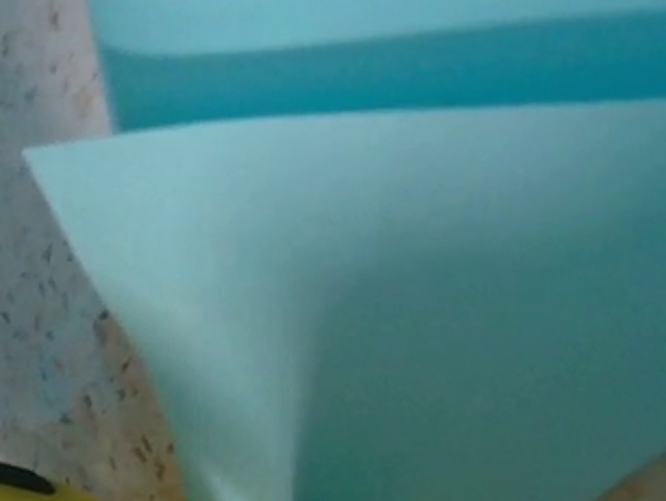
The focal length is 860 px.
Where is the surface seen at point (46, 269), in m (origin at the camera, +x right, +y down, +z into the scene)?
(-0.043, 0.003, 0.126)

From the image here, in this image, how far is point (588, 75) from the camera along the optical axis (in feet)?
0.216

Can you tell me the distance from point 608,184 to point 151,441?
0.258ft

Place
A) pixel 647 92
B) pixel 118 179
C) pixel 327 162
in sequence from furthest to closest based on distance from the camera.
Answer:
1. pixel 118 179
2. pixel 327 162
3. pixel 647 92

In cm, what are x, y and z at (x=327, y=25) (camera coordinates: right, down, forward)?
(-0.1, -2.1, 8.0)

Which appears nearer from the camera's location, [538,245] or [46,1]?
[538,245]

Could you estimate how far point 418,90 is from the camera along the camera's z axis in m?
0.076

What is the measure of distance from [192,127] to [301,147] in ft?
0.050

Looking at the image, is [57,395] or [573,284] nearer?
[573,284]

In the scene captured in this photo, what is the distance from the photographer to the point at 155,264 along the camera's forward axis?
10.6 centimetres

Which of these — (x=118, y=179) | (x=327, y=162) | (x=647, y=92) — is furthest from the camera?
(x=118, y=179)

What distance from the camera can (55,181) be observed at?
4.49 inches

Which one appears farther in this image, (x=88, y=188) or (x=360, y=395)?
(x=88, y=188)

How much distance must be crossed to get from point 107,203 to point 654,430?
7.1 cm

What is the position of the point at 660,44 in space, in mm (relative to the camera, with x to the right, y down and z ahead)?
(23, -15, 62)

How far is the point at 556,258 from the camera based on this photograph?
0.071m

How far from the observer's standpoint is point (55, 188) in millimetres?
115

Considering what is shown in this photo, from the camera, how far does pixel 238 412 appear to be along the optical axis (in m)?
0.102

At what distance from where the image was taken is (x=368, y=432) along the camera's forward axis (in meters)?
0.088

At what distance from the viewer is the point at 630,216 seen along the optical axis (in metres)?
0.067
